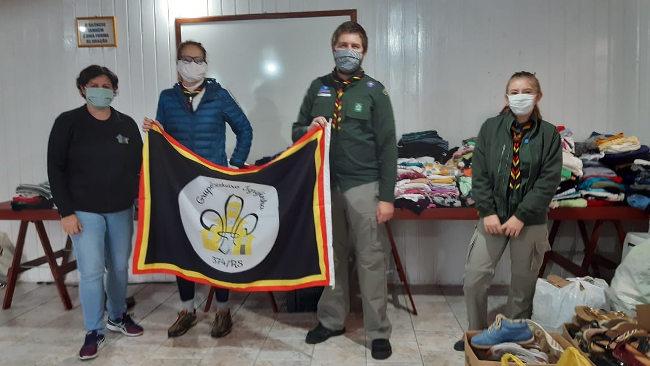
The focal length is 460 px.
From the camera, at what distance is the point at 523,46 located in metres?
3.33

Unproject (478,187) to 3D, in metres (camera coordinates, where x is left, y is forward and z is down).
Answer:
(-0.78, 2.32, 0.02)

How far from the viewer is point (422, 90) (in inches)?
135

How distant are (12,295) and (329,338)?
2.34 meters

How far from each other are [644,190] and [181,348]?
2.80 m

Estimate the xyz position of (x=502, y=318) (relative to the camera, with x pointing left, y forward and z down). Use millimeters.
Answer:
(-788, 2025, 600)

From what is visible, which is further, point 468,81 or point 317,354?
point 468,81

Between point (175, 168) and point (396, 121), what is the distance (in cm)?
174

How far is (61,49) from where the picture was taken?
364 cm

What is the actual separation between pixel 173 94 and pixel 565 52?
273 centimetres

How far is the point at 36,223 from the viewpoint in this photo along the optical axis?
3189mm

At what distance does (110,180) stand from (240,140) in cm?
72

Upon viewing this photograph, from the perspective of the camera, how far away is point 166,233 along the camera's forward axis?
247 centimetres

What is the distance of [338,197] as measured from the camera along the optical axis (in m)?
2.39

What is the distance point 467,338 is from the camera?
2.08 m

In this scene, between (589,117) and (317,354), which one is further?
(589,117)

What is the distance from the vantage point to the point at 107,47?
3.61m

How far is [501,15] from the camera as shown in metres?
3.33

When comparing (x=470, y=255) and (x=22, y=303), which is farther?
(x=22, y=303)

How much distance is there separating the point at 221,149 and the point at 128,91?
152cm

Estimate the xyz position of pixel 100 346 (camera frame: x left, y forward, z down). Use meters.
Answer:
(1.25, 2.54, 0.91)
